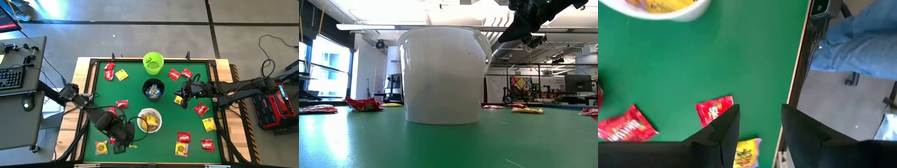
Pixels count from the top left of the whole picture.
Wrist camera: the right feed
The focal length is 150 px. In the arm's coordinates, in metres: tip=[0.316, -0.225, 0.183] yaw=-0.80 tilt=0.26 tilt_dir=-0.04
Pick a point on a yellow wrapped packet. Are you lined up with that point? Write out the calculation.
Yellow wrapped packet: pixel (747, 153)
Spot straight below the gripper: (735, 78)
Gap right in the picture ~ 0.019 m
Gap up in the picture ~ -0.155 m
Picture right, in the arm's axes = (cos(yaw), sin(yaw)) = (cos(-0.80), sin(-0.80)) = (0.697, -0.717)
Picture up, in the arm's axes = (-sin(yaw), cos(yaw)) = (0.717, 0.697)
Move = gap right * picture right + gap up * picture up = 0.019 * (0.697, -0.717) + (-0.155) * (0.717, 0.697) = (-0.098, -0.122) m
New position = tip + move = (0.316, -0.225) + (-0.098, -0.122) = (0.218, -0.347) m
Length of the move = sqrt((-0.098)**2 + (-0.122)**2) = 0.156 m
Lined up (within 0.02 m)? 0.156 >= 0.02, so no
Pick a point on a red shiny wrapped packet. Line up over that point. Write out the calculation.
Red shiny wrapped packet: pixel (713, 109)
Spot straight below the gripper: (735, 78)
Gap right in the picture ~ -0.046 m
Gap up in the picture ~ -0.060 m
Picture right, in the arm's axes = (cos(yaw), sin(yaw)) = (cos(-0.80), sin(-0.80)) = (0.697, -0.717)
Picture up, in the arm's axes = (-sin(yaw), cos(yaw)) = (0.717, 0.697)
Move = gap right * picture right + gap up * picture up = -0.046 * (0.697, -0.717) + (-0.060) * (0.717, 0.697) = (-0.075, -0.009) m
New position = tip + move = (0.316, -0.225) + (-0.075, -0.009) = (0.241, -0.234) m
Length of the move = sqrt((-0.075)**2 + (-0.009)**2) = 0.076 m
Lined up before moving (within 0.02 m)? 0.076 >= 0.02, so no
